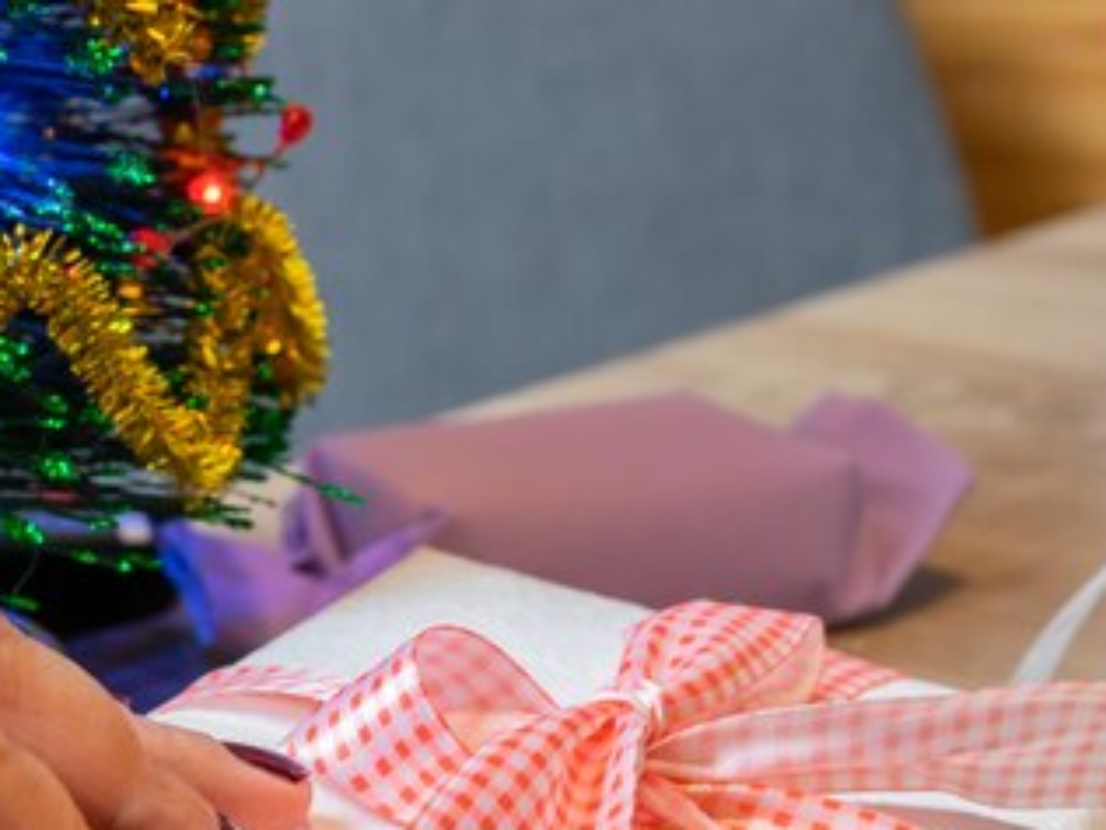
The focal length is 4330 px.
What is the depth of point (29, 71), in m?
0.764
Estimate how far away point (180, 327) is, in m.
0.801
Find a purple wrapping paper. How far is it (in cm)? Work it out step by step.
Location: (603, 513)
Endpoints: (169, 541), (967, 485)
Size in pixels = √((967 − 169)² + (541 − 485)²) = 800 px
True size ≈ 17.3 cm
Distance = focal length × true size ÷ size in pixels = 4330 × 17.3 ÷ 800 = 93.6 cm
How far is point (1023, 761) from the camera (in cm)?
72.0
